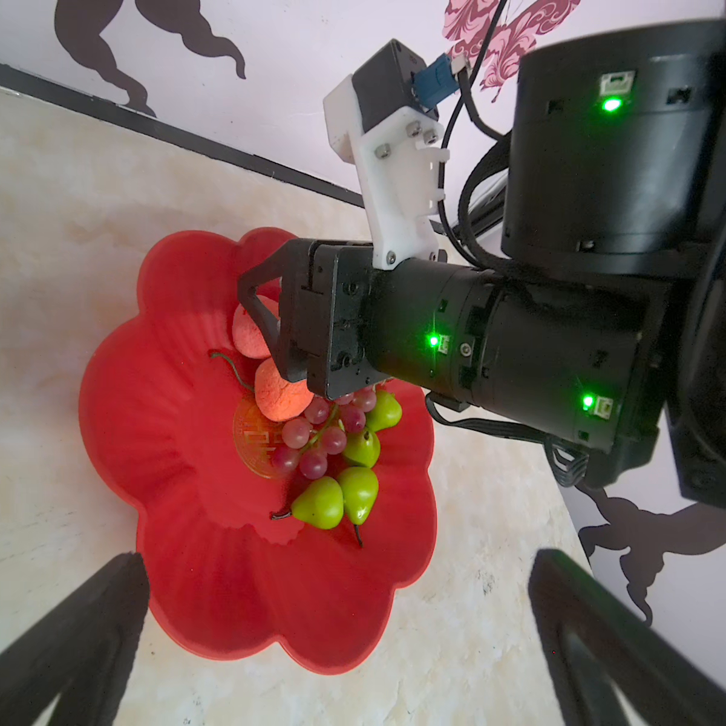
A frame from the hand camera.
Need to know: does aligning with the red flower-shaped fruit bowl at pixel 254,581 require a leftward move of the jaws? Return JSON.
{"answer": true}

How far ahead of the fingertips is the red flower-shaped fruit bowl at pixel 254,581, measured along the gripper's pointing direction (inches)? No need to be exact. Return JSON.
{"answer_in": 3}

